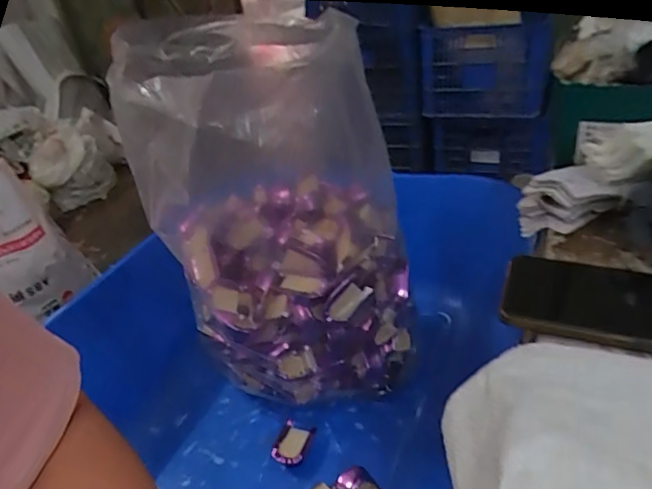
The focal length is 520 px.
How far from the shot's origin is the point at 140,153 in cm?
52.7

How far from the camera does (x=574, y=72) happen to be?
22.29 inches

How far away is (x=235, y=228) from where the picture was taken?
0.640 meters

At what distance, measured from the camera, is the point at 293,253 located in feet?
1.753

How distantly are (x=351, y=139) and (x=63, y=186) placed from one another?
6.628 feet

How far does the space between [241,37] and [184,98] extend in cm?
18.7

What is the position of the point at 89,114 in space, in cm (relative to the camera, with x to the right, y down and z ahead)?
(-105.3, -57.9, 234.7)

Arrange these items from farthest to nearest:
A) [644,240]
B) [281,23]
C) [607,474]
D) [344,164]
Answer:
[344,164] > [281,23] > [644,240] > [607,474]

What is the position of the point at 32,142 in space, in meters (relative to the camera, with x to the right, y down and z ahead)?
(-1.303, -0.452, 2.344)

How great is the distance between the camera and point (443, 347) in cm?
72.5

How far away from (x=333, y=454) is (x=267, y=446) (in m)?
0.077

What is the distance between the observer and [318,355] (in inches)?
22.73

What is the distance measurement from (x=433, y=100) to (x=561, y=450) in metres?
1.726

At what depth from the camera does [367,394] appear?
62.8 centimetres

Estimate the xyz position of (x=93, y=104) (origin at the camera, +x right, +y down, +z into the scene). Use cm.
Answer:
(-115.5, -69.4, 262.0)

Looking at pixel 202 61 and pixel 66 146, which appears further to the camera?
pixel 66 146

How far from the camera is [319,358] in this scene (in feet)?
1.908

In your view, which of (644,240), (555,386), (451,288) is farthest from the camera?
(451,288)

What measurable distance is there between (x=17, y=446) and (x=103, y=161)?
2302 mm

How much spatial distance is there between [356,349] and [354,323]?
0.108 feet

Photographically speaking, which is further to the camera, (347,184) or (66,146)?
(66,146)

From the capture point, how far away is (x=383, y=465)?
579mm

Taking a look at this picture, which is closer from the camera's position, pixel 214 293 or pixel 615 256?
pixel 615 256
